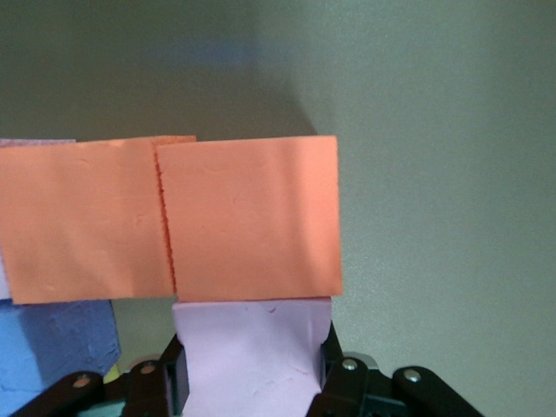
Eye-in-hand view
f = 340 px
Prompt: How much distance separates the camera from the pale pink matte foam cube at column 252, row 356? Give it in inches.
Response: approximately 5.0 in

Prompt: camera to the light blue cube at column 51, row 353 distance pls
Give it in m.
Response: approximately 0.137 m

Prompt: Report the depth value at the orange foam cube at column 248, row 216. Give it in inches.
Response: approximately 4.8 in

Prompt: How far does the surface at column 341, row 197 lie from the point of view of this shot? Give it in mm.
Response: approximately 178 mm

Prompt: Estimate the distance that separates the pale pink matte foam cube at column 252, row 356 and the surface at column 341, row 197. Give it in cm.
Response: approximately 9.1 cm

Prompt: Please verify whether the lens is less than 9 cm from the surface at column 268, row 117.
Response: nope

